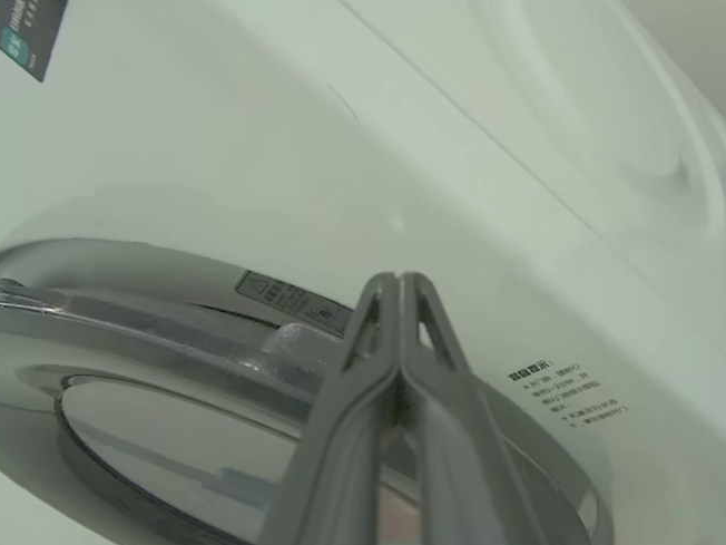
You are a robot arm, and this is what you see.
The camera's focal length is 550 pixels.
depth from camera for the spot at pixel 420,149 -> Around 18.6 centimetres
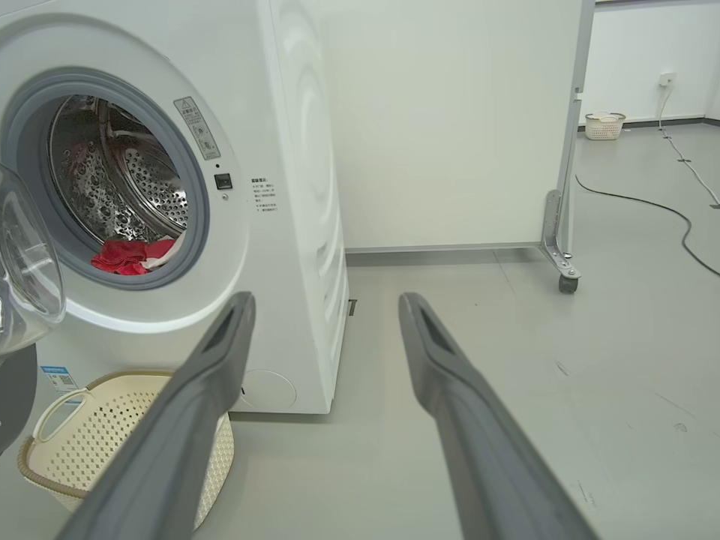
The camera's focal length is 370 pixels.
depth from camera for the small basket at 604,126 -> Around 236.9 centimetres
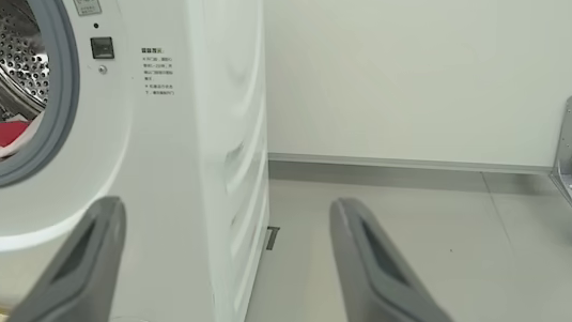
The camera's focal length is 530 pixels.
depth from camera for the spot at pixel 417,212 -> Around 111.1 centimetres
